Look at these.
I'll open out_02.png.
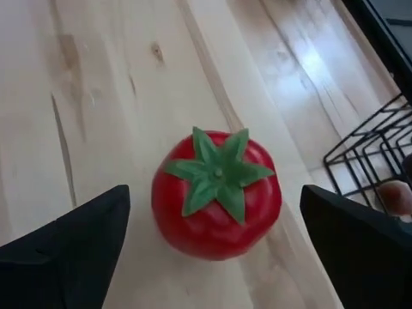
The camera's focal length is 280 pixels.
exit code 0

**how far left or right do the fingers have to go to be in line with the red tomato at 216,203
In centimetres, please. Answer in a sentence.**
It's 0.2 cm left.

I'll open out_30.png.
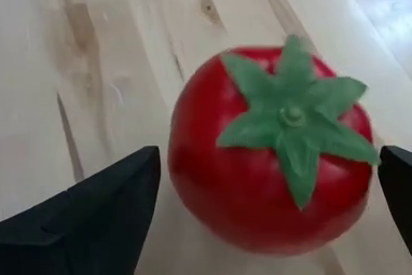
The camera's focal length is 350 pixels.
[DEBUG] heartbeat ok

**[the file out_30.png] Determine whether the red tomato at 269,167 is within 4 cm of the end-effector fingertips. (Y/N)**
Y

